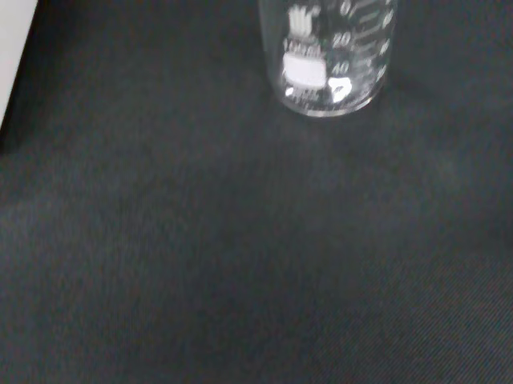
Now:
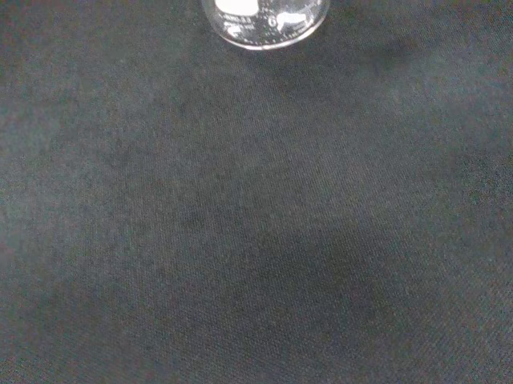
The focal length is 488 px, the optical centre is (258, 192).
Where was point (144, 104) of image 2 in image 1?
[214, 161]
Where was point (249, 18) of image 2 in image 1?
[316, 87]
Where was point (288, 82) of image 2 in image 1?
[347, 149]
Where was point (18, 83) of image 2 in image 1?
[94, 133]
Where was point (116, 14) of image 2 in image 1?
[184, 73]
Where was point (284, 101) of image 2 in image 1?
[343, 166]
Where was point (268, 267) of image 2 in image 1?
[336, 325]
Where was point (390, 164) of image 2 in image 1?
[445, 233]
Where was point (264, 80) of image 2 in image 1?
[324, 145]
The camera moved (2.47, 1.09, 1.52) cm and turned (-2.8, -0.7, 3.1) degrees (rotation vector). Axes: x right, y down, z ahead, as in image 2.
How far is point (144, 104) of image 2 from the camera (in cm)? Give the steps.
Same point in image 1: (214, 161)
Lens distortion: small
Corrected for the turn = (214, 161) rotated by (2.8, 0.7, -3.1) degrees = (218, 139)
Disparity in x = 218 - 144 = 74 px
Pixels from centre = 218 - 258 = -40 px
Depth = (focal length * move right - pixels from centre * move ahead) / disparity = (488 * 2.47 - (-40) * 1.52) / 74 = (1205.36 - (-60.8)) / 74 = 1266.16 / 74 = 17.1 cm
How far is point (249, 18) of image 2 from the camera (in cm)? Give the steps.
Same point in image 1: (316, 87)
Lens distortion: small
Corrected for the turn = (316, 87) rotated by (2.8, 0.7, -3.1) degrees = (316, 58)
Disparity in x = 316 - 249 = 67 px
Pixels from centre = 316 - 258 = 58 px
Depth = (focal length * move right - pixels from centre * move ahead) / disparity = (488 * 2.47 - 58 * 1.52) / 67 = (1205.36 - 88.16) / 67 = 1117.2 / 67 = 16.7 cm
